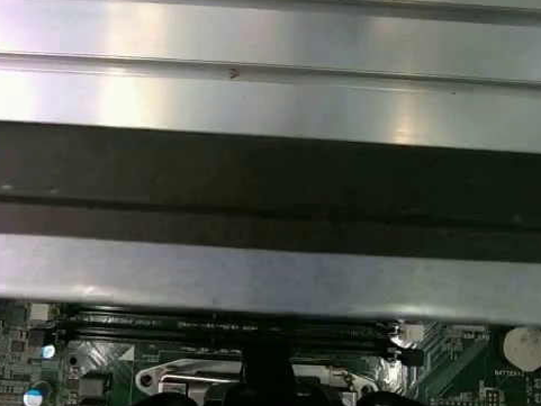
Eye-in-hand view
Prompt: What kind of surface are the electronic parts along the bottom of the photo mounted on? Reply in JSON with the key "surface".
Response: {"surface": "green circuit board"}

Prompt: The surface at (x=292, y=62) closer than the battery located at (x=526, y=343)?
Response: no

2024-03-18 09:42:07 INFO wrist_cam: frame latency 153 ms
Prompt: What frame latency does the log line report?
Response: 153 ms

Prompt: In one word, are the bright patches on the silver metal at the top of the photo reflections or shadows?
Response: Reflections

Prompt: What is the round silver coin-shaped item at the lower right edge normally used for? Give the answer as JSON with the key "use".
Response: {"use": "supplying backup power to the clock and settings"}

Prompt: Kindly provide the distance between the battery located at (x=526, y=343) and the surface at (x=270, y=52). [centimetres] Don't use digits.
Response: eighteen centimetres

